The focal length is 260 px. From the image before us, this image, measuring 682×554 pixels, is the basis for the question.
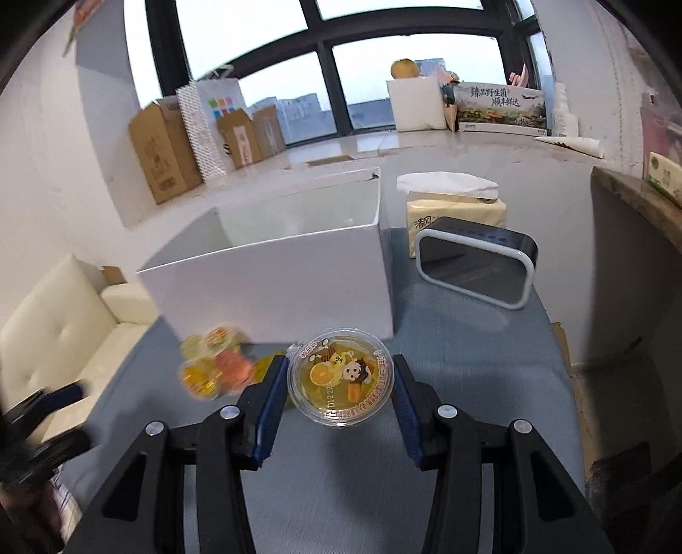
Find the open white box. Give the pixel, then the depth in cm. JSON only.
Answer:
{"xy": [273, 281], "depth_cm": 22.0}

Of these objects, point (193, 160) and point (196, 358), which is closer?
point (196, 358)

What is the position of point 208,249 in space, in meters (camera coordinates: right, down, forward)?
(-0.208, -0.073, 0.387)

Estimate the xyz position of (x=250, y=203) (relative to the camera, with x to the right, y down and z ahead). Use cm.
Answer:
(-13.8, -14.6, 38.9)

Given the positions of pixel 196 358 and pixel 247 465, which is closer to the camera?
pixel 247 465

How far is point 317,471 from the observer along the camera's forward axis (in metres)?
0.161

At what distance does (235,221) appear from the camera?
1.357ft

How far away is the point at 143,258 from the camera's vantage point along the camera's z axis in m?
0.784

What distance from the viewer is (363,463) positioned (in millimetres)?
160

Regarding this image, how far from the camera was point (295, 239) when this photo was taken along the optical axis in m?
0.191

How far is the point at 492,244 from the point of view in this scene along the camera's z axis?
0.699 ft

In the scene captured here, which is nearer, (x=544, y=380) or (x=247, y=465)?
(x=247, y=465)

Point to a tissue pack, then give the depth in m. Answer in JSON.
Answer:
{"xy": [454, 205], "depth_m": 0.282}

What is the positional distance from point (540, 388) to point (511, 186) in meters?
0.396

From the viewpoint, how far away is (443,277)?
279mm

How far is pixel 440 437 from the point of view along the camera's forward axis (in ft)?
0.219

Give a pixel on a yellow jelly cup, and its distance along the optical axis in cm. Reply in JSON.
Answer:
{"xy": [340, 378], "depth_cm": 10.6}

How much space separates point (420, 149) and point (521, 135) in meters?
0.430

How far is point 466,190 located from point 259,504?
372 mm

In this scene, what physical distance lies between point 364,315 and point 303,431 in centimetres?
11.3
